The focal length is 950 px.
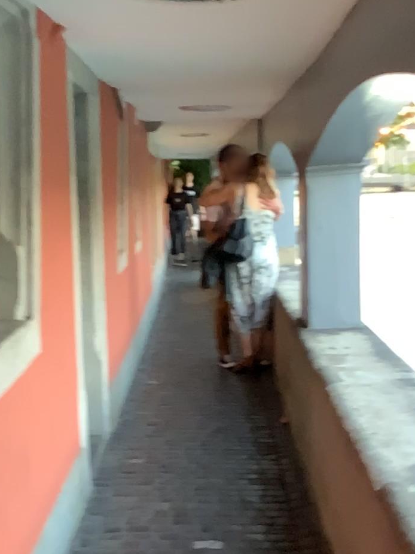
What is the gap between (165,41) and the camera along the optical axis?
386 centimetres

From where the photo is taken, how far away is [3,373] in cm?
277

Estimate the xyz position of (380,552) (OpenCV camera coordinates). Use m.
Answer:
(0.46, 0.73, 2.47)

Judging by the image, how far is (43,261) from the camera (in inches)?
137

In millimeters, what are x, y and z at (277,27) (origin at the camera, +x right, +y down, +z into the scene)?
(248, -884, 3510)

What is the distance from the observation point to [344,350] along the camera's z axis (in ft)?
14.1

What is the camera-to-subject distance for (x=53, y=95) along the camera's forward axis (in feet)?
11.7

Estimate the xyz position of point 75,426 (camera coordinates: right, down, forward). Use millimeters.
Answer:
(-580, 659, 4129)

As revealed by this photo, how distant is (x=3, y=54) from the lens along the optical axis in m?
2.81

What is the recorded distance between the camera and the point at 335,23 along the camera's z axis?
3373 mm

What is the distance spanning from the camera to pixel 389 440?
9.28 ft

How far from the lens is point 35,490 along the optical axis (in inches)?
127
